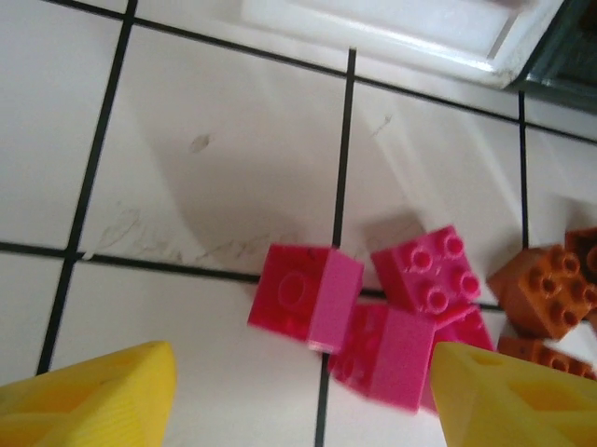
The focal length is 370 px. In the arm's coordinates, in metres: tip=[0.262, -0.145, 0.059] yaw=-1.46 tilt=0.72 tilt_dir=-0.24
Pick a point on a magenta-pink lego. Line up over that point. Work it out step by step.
Magenta-pink lego: pixel (310, 286)
Where the gripper would land: (262, 341)
Error right in the image ≈ 0.009 m
Error up in the image ≈ 0.019 m
Image right, in the arm's axes = (cos(yaw), sin(yaw)) = (cos(-1.46), sin(-1.46)) = (0.111, -0.994)
Image up, in the arm's axes = (-sin(yaw), cos(yaw)) = (0.994, 0.111)
Move = error right × image right + error up × image up = 0.009 × (0.111, -0.994) + 0.019 × (0.994, 0.111) = (0.020, -0.007) m
New position = tip + move = (0.262, -0.145) + (0.020, -0.007) = (0.282, -0.152) m
Distance to move = √(0.020² + (-0.007)²) = 0.021 m
Lined up before the move (within 0.02 m)? 0.021 ≥ 0.02, so no
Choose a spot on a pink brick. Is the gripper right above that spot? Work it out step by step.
Pink brick: pixel (427, 278)
Where the gripper would land: (262, 341)
Error right in the image ≈ 0.060 m
Error up in the image ≈ 0.024 m
Image right, in the arm's axes = (cos(yaw), sin(yaw)) = (cos(-1.46), sin(-1.46)) = (0.111, -0.994)
Image up, in the arm's axes = (-sin(yaw), cos(yaw)) = (0.994, 0.111)
Move = error right × image right + error up × image up = 0.060 × (0.111, -0.994) + 0.024 × (0.994, 0.111) = (0.031, -0.057) m
New position = tip + move = (0.262, -0.145) + (0.031, -0.057) = (0.293, -0.202) m
Distance to move = √(0.031² + (-0.057)²) = 0.065 m
Lined up (within 0.02 m)? 0.065 ≥ 0.02, so no
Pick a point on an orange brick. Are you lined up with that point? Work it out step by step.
Orange brick: pixel (544, 293)
Where the gripper would land: (262, 341)
Error right in the image ≈ 0.114 m
Error up in the image ≈ 0.018 m
Image right, in the arm's axes = (cos(yaw), sin(yaw)) = (cos(-1.46), sin(-1.46)) = (0.111, -0.994)
Image up, in the arm's axes = (-sin(yaw), cos(yaw)) = (0.994, 0.111)
Move = error right × image right + error up × image up = 0.114 × (0.111, -0.994) + 0.018 × (0.994, 0.111) = (0.031, -0.111) m
New position = tip + move = (0.262, -0.145) + (0.031, -0.111) = (0.293, -0.256) m
Distance to move = √(0.031² + (-0.111)²) = 0.115 m
Lined up (within 0.02 m)? 0.115 ≥ 0.02, so no
